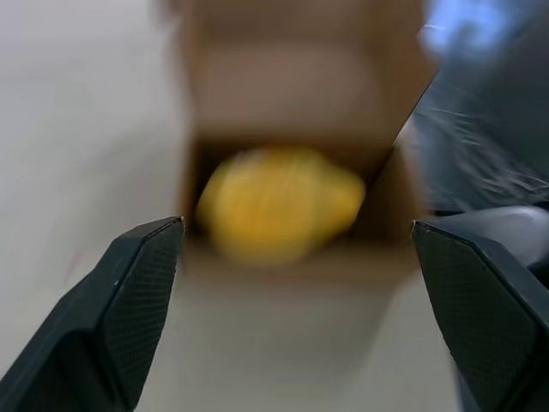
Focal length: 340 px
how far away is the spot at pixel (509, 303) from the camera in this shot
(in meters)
It's about 0.062 m away.

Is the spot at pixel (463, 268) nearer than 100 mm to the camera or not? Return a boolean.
True

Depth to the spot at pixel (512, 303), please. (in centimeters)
Its depth is about 6.1 cm.

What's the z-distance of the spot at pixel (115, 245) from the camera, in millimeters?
Roughly 72 mm from the viewpoint.

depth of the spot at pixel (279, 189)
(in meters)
0.189 m from the camera.

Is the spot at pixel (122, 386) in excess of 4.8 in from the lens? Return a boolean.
False

